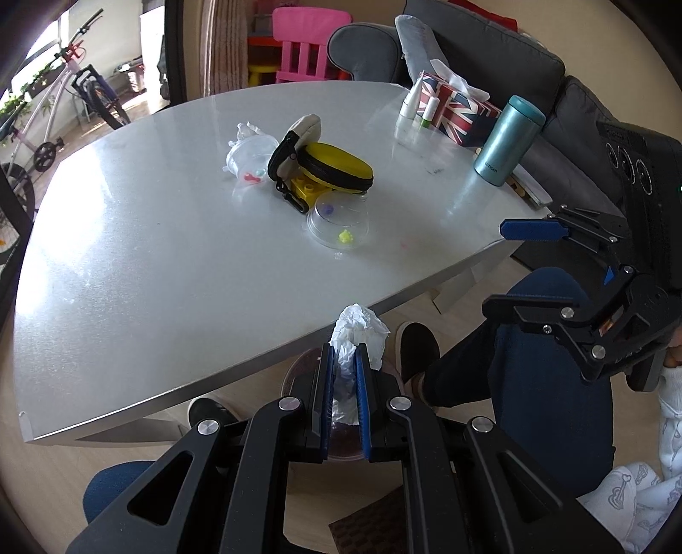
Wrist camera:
camera to pixel <408, 105> distance pls
Measure in m. A rough figure will do. Format: JSON -> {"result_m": 0.40}
Out of pixel <160, 119> and pixel <536, 397>, which is closer in? Format: JSON -> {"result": "pixel <536, 397>"}
Tell me how far into the scene pixel <290, 114> sits, measured from the camera. Measure in m. A rough figure will do. Format: JSON -> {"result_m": 0.36}
Which one is closer up, pixel <178, 343> or pixel <443, 380>? Format: JSON -> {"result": "pixel <178, 343>"}
Measure the straight-line distance from pixel <163, 379> to pixel <290, 114>. Measure in m. A rough figure will do. Format: JSON -> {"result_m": 0.41}
what depth is pixel <163, 379> at
Measure in m. A rough figure will do. Format: JSON -> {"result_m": 0.15}
Now find how far pixel <160, 119> is from pixel <178, 343>. Measure in m. A rough figure will do. Format: JSON -> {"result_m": 0.44}
